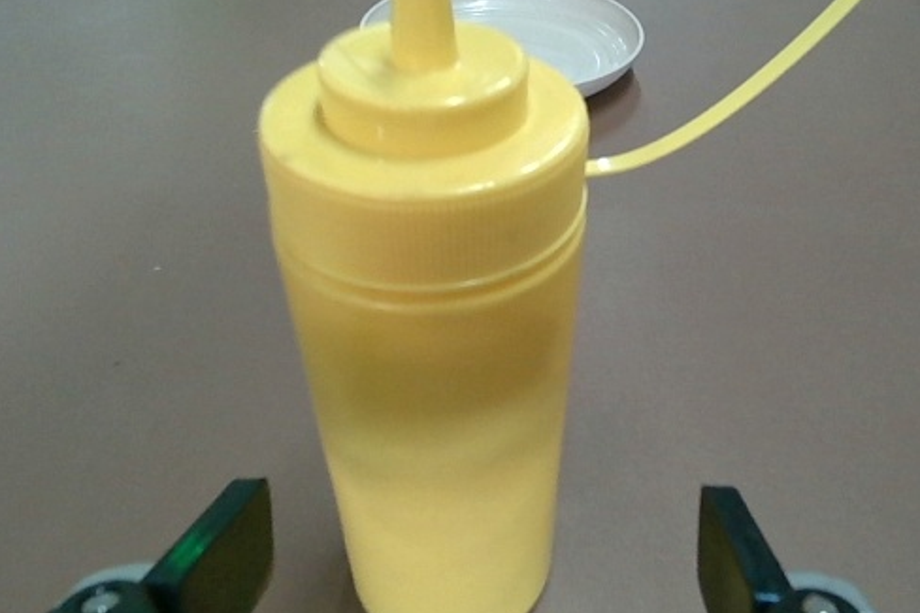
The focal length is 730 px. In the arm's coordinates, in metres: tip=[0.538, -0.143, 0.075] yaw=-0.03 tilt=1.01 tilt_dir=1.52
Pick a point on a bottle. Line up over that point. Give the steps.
Bottle: at (425, 148)
Going straight down, the gripper lands at: (491, 500)
Gap right in the image ≈ -0.009 m
Gap up in the image ≈ 0.008 m
Image right, in the arm's axes = (cos(yaw), sin(yaw)) = (cos(-0.03), sin(-0.03)) = (1.000, -0.030)
Image up, in the arm's axes = (-sin(yaw), cos(yaw)) = (0.030, 1.000)
Move = gap right × image right + gap up × image up = -0.009 × (1.000, -0.030) + 0.008 × (0.030, 1.000) = (-0.009, 0.008) m
Target = tip + move = (0.538, -0.143) + (-0.009, 0.008) = (0.529, -0.135) m
Distance to move = √((-0.009)² + 0.008²) = 0.012 m
Already lined up (within 0.02 m)? 0.012 < 0.02, so yes
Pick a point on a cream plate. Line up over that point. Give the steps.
Cream plate: at (566, 25)
Going straight down, the gripper lands at: (491, 500)
Gap right in the image ≈ 0.039 m
Gap up in the image ≈ 0.441 m
Image right, in the arm's axes = (cos(yaw), sin(yaw)) = (cos(-0.03), sin(-0.03)) = (1.000, -0.030)
Image up, in the arm's axes = (-sin(yaw), cos(yaw)) = (0.030, 1.000)
Move = gap right × image right + gap up × image up = 0.039 × (1.000, -0.030) + 0.441 × (0.030, 1.000) = (0.052, 0.440) m
Target = tip + move = (0.538, -0.143) + (0.052, 0.440) = (0.590, 0.297) m
Distance to move = √(0.052² + 0.440²) = 0.443 m
Already lined up (within 0.02 m)? 0.443 ≥ 0.02, so no
